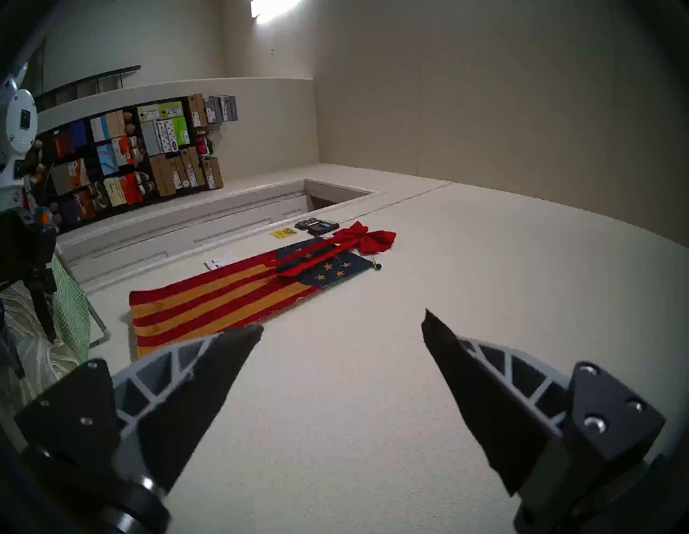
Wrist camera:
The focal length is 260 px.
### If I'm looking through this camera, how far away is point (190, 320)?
about 2.2 feet

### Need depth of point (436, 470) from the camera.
about 1.1 feet

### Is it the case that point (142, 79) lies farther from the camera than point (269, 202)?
yes

